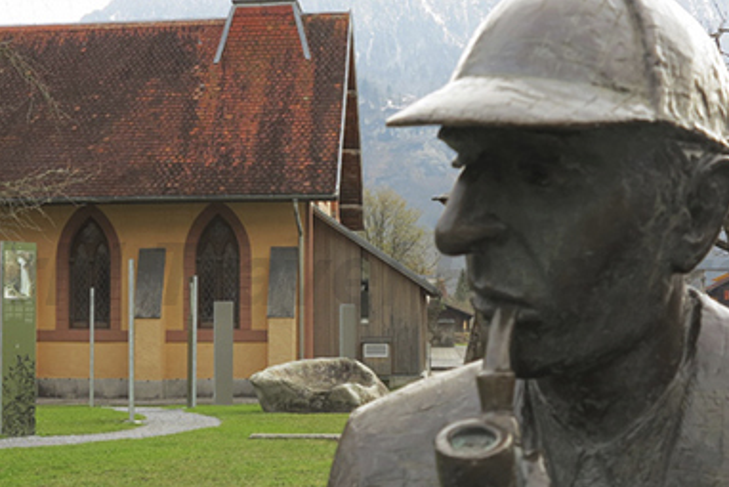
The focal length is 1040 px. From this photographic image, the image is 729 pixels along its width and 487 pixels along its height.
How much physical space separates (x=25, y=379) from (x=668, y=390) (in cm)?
1568

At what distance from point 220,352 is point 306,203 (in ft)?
20.9

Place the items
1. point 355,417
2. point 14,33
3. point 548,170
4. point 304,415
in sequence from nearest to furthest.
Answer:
point 548,170 < point 355,417 < point 304,415 < point 14,33

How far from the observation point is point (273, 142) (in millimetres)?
26849

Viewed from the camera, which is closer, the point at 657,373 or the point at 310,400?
the point at 657,373

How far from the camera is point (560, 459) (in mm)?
1717

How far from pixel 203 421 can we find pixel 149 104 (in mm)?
12061

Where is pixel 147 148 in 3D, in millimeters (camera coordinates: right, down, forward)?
(-5646, -2486, 27108)

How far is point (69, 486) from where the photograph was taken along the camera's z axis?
1142cm

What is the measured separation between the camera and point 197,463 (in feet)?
42.4

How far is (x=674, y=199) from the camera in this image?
1.62m

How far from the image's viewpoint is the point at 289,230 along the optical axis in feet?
87.6

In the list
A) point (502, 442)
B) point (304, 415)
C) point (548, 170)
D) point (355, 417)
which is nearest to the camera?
point (502, 442)

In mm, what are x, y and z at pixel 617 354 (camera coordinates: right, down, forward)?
(398, 175, 1654)

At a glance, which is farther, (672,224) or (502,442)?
(672,224)

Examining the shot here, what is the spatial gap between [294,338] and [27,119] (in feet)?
31.8

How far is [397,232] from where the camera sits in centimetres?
6736

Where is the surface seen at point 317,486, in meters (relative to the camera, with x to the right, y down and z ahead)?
(-0.51, 2.62, 11.20)

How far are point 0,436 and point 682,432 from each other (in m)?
15.6

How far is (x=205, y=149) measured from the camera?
88.2 ft

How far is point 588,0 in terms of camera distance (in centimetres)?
161

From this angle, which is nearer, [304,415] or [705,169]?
[705,169]

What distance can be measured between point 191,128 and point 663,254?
26561mm
